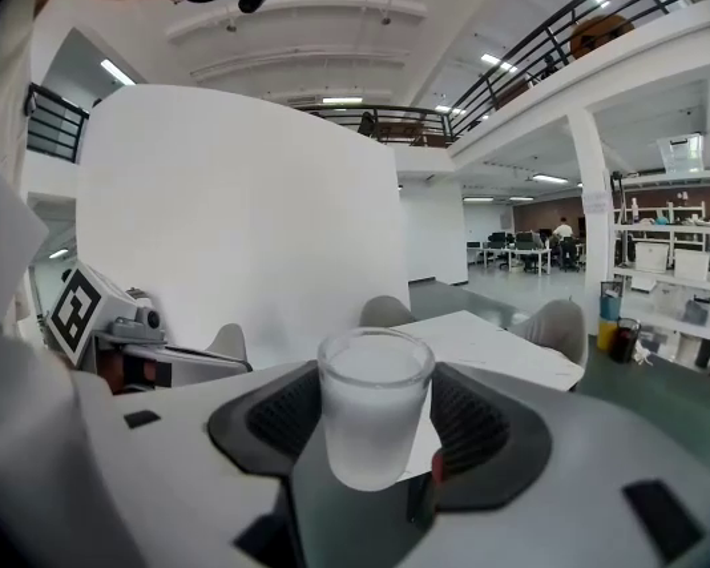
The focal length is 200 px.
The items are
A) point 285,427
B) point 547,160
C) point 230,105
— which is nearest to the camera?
point 285,427

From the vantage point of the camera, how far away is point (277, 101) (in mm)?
4964

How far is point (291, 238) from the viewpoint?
166.9 cm

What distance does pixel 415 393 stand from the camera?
0.084 metres

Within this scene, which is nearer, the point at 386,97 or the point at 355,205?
the point at 355,205

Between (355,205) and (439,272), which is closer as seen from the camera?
(355,205)

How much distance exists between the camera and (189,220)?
1.520 metres

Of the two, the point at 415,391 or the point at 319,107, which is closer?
the point at 415,391

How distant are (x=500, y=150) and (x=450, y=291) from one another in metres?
2.777

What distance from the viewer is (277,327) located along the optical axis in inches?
70.30

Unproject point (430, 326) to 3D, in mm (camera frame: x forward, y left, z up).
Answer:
(944, -367, -214)

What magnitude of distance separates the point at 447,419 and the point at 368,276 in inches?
68.47

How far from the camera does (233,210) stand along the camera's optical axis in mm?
1564

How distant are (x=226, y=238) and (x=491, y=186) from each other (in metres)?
6.224

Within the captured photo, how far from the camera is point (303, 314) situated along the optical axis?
5.882 ft

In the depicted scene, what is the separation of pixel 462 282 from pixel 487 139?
3578 millimetres

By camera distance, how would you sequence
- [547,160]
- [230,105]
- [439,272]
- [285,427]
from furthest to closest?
1. [439,272]
2. [547,160]
3. [230,105]
4. [285,427]

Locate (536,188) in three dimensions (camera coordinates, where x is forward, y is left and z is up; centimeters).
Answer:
(392.8, -499.5, 258.9)

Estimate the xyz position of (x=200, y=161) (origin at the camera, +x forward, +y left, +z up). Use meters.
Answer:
(1.429, 1.461, 1.093)

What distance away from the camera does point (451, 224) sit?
4628mm

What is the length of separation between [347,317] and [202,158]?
201.7 cm

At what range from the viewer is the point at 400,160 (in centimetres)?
306.7

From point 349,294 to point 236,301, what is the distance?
1032 mm
